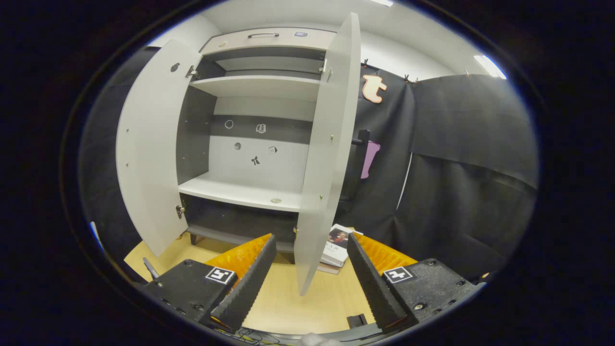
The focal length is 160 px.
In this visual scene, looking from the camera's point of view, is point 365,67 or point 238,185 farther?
point 365,67

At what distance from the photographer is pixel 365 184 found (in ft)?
3.43

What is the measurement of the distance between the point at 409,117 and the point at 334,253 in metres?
1.14

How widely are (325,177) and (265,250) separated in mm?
142

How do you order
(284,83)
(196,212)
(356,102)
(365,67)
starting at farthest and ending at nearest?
(365,67), (196,212), (284,83), (356,102)

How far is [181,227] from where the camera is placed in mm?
427

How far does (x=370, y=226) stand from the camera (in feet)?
3.74

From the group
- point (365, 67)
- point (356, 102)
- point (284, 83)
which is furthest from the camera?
point (365, 67)

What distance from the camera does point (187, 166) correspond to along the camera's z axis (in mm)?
478

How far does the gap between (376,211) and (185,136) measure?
1303 millimetres

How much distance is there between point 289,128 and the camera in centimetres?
67.7

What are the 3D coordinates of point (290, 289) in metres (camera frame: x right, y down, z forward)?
(-0.061, 0.461, 0.413)

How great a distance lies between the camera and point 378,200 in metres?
1.07

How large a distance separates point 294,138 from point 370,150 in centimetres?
56.4

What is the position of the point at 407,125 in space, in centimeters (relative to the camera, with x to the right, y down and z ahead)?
(74.2, -43.2, 91.8)

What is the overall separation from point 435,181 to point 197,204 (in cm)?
133.9

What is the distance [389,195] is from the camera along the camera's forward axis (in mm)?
1058

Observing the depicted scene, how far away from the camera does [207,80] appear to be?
13.48 inches

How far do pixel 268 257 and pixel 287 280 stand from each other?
0.49 metres

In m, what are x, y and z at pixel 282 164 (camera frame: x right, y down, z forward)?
(-0.120, -0.065, 0.725)

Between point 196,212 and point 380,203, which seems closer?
point 196,212

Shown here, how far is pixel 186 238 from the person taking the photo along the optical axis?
53.5 cm

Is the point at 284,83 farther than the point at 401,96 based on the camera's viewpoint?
No
